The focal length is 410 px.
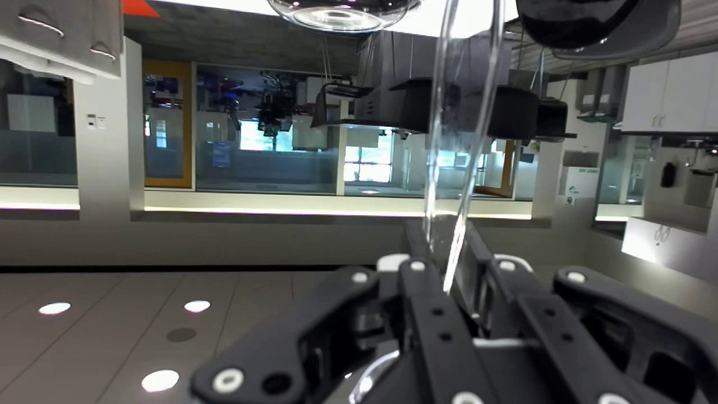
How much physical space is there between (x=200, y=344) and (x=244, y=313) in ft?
1.94

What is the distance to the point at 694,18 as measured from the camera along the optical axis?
352.3 cm

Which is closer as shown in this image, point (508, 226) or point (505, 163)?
point (508, 226)

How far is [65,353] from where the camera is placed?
2.85 metres

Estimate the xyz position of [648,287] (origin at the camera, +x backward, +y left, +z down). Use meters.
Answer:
(-4.907, -3.414, 1.009)

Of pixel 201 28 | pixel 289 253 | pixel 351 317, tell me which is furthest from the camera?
pixel 289 253

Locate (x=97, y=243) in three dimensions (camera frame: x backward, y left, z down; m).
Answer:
(-4.389, 2.813, 0.430)

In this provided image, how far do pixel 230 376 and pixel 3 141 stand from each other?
7.28m

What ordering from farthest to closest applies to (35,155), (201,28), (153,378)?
(35,155), (201,28), (153,378)

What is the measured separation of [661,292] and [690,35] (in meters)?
2.77

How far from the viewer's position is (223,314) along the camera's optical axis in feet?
11.82

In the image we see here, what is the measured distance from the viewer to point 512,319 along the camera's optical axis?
103mm

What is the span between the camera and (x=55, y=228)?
4.29 meters

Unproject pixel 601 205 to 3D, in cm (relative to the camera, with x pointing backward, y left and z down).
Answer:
(-574.6, -334.2, 3.8)

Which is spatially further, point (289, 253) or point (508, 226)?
point (508, 226)

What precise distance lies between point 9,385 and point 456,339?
337.1cm

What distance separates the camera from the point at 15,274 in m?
4.18

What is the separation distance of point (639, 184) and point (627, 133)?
2.787 ft

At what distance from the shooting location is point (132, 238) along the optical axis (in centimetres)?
445.6

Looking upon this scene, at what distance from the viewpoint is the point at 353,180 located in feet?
20.48

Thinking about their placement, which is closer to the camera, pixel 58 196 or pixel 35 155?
pixel 58 196

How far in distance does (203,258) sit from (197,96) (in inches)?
103.13

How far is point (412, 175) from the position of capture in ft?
20.89
